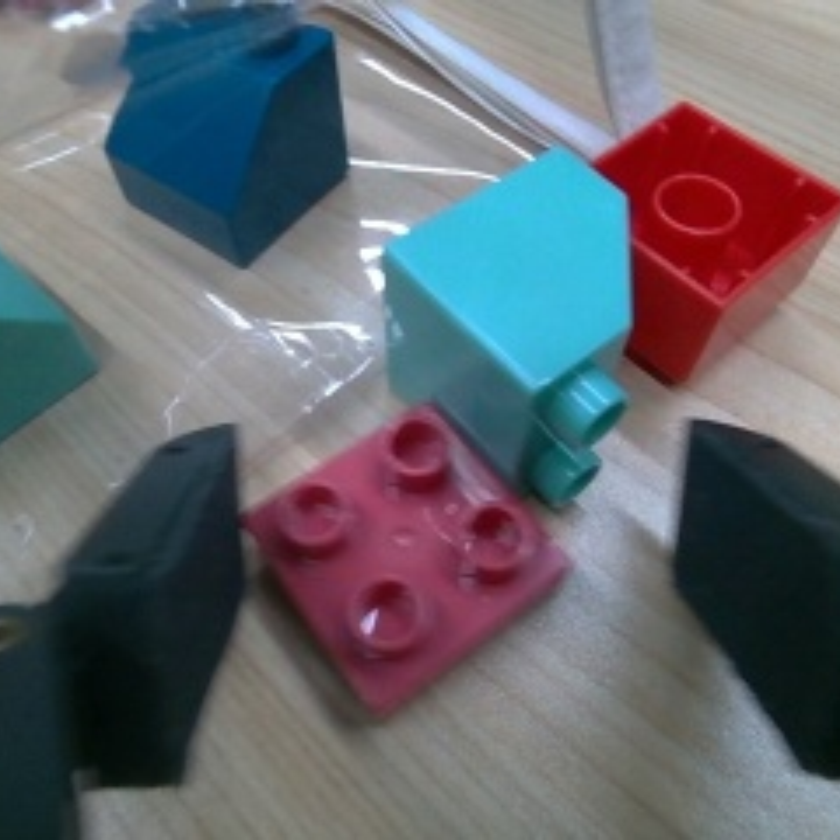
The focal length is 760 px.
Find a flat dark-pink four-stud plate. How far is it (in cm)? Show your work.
Position in the image: (407, 568)
Edge pixels: (334, 456), (477, 647)
Size in the image = √((477 − 334)² + (647 − 456)²) = 239 px
Real size ≈ 3.1 cm
Depth = focal length × real size ÷ size in the image = 760 × 3.1 ÷ 239 = 9.9 cm
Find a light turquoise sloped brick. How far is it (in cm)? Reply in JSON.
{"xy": [512, 316], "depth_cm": 9.0}
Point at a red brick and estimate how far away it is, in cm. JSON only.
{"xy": [722, 239], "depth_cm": 10.9}
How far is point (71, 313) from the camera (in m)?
0.132
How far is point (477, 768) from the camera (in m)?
0.093
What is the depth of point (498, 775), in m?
0.093
